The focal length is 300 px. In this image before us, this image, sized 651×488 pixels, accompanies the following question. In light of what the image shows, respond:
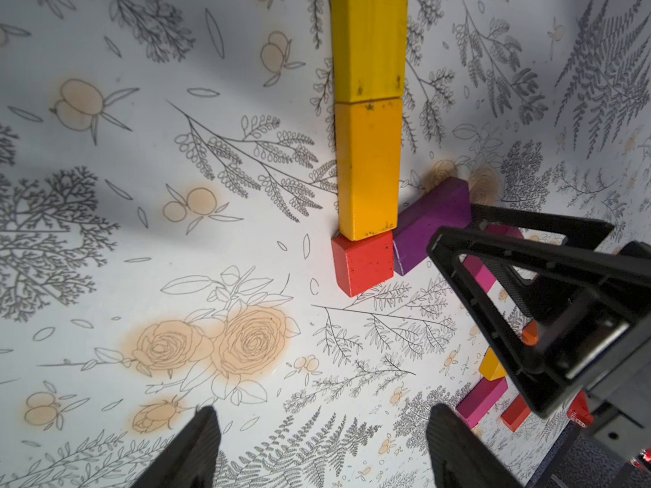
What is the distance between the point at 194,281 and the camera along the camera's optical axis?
0.443ft

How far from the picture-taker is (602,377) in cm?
11.2

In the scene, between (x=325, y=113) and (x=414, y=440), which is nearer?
(x=325, y=113)

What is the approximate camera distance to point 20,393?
117 mm

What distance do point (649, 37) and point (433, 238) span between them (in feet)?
0.879

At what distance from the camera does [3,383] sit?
112 millimetres

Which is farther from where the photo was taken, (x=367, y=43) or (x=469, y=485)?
(x=367, y=43)

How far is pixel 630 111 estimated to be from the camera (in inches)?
10.85

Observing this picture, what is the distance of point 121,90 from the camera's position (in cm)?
10.0

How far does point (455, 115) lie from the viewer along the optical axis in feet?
0.576

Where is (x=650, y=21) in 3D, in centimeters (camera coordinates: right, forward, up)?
(24.8, 23.7, 15.9)

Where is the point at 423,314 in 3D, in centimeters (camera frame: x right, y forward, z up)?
(7.4, 23.1, -5.0)

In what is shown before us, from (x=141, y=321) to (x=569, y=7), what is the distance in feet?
0.950

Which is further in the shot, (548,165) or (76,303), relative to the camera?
(548,165)

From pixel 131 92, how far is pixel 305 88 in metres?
0.065

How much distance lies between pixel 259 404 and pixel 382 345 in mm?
93

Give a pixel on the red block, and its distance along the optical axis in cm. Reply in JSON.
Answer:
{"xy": [362, 261], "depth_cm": 16.1}

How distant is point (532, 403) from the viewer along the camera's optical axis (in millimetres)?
128
